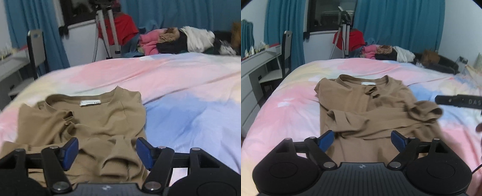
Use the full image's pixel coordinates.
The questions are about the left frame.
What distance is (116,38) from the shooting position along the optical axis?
1.32 meters

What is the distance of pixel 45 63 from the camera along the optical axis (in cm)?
157.7

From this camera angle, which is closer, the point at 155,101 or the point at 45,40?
the point at 155,101

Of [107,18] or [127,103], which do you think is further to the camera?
[107,18]

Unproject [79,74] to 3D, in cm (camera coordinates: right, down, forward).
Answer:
(-15.8, -9.1, 59.8)

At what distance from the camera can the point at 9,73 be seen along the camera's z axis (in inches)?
49.02

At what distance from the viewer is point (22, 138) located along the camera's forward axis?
0.32m

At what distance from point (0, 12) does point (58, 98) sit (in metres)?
1.95

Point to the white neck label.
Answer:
[90, 102]

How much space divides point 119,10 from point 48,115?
4.792ft

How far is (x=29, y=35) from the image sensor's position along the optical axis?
1.13 metres

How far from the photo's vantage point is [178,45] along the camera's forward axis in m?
1.14

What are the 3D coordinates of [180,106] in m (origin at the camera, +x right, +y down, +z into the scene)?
(0.152, 0.020, 0.377)

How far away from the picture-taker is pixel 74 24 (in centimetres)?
166.8

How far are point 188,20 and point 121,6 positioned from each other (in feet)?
2.36

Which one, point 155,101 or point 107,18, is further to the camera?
point 107,18

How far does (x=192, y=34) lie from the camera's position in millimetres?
1104

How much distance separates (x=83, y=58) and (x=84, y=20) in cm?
46.9
